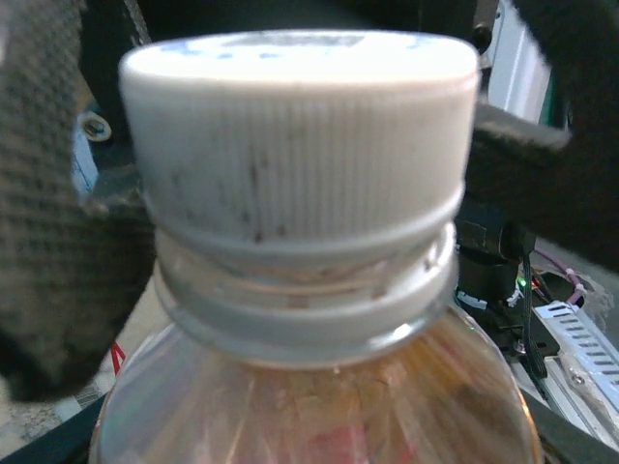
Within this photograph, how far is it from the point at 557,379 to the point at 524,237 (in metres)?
0.13

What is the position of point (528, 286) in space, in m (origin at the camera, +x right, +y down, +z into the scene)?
(0.233, 0.058, 0.402)

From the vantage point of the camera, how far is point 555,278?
0.46 meters

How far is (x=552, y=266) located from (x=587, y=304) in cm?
7.5

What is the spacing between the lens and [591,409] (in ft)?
1.03

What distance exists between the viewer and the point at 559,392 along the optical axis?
1.087ft

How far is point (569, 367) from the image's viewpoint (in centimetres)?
34.7

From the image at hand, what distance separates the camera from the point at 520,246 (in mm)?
368

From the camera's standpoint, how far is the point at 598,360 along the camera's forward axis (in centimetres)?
35.1

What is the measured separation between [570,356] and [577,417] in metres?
0.07

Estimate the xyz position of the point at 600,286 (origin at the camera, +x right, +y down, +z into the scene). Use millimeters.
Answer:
(337, 63, 435)

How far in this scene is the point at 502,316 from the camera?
0.41m

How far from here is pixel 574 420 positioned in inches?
12.03
